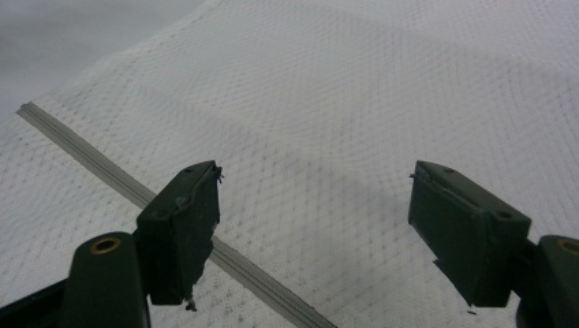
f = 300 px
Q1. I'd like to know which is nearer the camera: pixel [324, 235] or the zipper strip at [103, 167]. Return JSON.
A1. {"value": "pixel [324, 235]"}

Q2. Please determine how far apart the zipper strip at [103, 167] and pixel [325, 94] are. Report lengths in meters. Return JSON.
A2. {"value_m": 0.163}

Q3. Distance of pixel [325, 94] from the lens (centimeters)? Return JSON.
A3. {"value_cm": 22.4}

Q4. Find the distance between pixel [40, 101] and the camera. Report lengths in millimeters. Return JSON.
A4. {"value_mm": 230}

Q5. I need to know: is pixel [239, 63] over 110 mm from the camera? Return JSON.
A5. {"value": true}

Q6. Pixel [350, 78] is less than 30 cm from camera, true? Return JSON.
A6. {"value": true}

